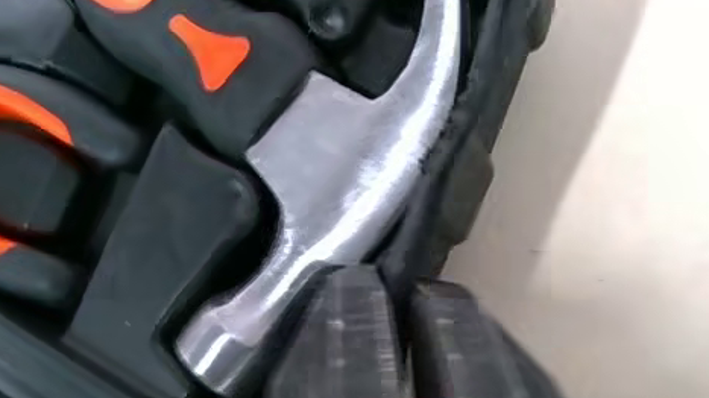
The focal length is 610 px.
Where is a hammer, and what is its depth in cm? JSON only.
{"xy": [357, 169], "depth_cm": 10.8}
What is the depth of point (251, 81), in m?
0.125
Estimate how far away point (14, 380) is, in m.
0.126
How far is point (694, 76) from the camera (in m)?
0.117
